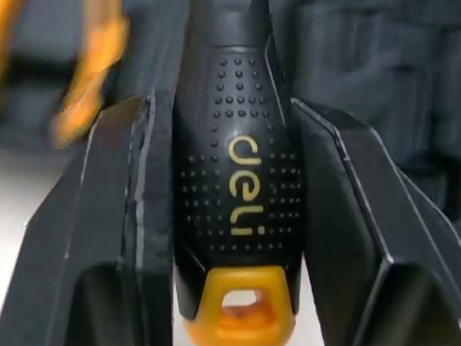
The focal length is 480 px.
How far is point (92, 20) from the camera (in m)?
0.153
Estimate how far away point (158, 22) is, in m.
0.150
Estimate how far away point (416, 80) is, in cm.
14.9
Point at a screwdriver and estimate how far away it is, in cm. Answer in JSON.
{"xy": [238, 177], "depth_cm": 7.3}
